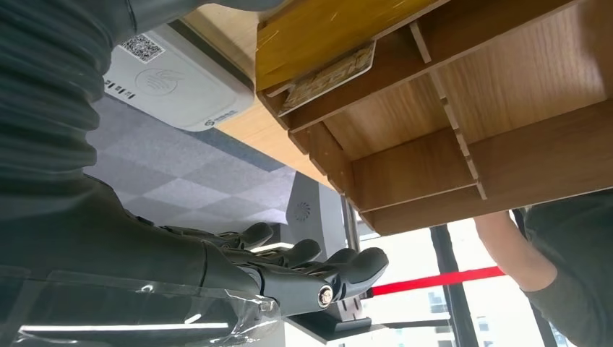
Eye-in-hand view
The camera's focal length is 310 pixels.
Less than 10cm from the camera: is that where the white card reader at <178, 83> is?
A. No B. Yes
A
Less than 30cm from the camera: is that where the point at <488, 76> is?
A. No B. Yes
B
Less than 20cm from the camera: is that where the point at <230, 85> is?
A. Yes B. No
B
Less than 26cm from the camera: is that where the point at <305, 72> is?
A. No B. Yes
B
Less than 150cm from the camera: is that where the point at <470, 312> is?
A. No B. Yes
A
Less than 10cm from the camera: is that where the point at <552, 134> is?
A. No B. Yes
A
